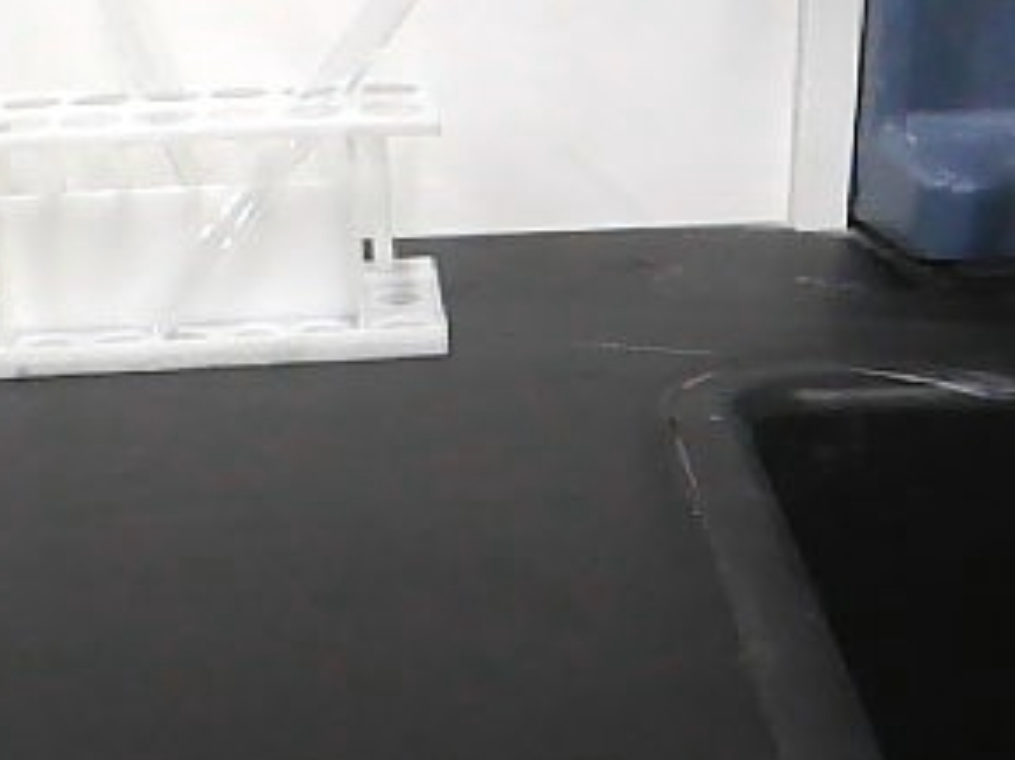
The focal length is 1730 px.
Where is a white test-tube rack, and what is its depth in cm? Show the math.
Location: (103, 187)
Edge pixels: (147, 97), (157, 370)
Apparent size = √((157 − 147)² + (370 − 97)²) = 273 px
Real size ≈ 10.7 cm
Depth = focal length × real size / apparent size = 1730 × 10.7 / 273 = 67.8 cm
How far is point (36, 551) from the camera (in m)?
0.55
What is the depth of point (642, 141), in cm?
82.2
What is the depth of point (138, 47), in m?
0.79
